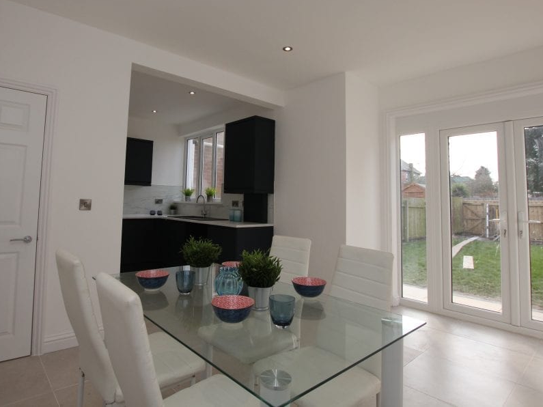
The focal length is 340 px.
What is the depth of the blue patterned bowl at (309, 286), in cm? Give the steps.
Edge pixels: (292, 283), (326, 283)
True size ≈ 19.2 cm
Size in the image = 326 − 292 = 34 px
Depth = focal length × true size / size in the image = 340 × 19.2 / 34 = 192.0 cm
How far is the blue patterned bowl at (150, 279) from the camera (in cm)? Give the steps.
Edge pixels: (136, 278), (169, 274)
True size ≈ 20.0 cm
Size in the image = √((169 − 136)² + (278 − 274)²) = 33 px
Depth = focal length × true size / size in the image = 340 × 20.0 / 33 = 206.1 cm
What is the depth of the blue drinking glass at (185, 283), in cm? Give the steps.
Edge pixels: (185, 269), (185, 294)
True size ≈ 14.4 cm
Size in the image = 294 − 269 = 25 px
Depth = focal length × true size / size in the image = 340 × 14.4 / 25 = 195.8 cm
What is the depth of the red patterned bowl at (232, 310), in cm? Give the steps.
Edge pixels: (211, 304), (254, 304)
True size ≈ 19.1 cm
Size in the image = 254 − 211 = 43 px
Depth = focal length × true size / size in the image = 340 × 19.1 / 43 = 151.0 cm
